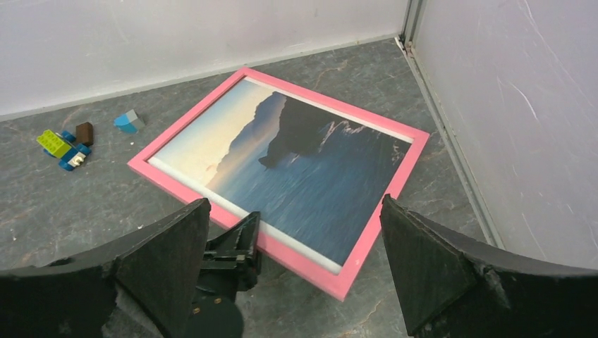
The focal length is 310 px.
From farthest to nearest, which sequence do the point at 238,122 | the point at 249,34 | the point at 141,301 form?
1. the point at 249,34
2. the point at 238,122
3. the point at 141,301

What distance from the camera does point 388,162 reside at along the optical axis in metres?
0.555

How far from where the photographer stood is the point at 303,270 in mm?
479

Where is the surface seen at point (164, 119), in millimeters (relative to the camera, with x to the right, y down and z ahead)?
(-302, -116, 692)

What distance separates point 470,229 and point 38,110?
1.004 meters

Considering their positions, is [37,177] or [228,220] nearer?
[228,220]

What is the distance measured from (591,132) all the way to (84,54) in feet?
2.890

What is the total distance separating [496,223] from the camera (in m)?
0.501

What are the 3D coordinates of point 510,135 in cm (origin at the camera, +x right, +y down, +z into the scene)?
(31.6, -5.1, 44.8)

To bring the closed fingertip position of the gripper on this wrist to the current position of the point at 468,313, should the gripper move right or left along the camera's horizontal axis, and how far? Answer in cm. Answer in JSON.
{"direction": "right", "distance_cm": 4.3}

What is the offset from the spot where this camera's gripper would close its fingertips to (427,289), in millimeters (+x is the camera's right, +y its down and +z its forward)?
(42, 21, -55)

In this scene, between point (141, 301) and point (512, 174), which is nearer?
point (141, 301)

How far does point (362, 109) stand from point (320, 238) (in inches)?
11.44

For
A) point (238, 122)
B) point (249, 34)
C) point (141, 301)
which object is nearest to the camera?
point (141, 301)

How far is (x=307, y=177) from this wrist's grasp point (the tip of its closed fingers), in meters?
0.410

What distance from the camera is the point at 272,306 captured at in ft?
1.606

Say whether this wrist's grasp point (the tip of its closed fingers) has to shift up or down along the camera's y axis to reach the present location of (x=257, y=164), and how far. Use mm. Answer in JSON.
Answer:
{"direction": "up", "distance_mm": 28}

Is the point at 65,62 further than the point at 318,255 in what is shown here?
Yes

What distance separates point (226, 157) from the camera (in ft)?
1.952

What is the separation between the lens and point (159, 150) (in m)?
0.609

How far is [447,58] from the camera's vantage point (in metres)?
0.585

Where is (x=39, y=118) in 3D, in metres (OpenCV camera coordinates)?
(-0.638, -0.127, 0.746)

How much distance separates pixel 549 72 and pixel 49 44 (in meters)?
0.876

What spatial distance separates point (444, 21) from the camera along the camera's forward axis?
1.868 ft

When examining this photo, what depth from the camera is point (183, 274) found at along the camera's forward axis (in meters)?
0.113

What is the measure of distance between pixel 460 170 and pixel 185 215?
0.551 meters

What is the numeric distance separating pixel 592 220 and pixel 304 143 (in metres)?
0.424
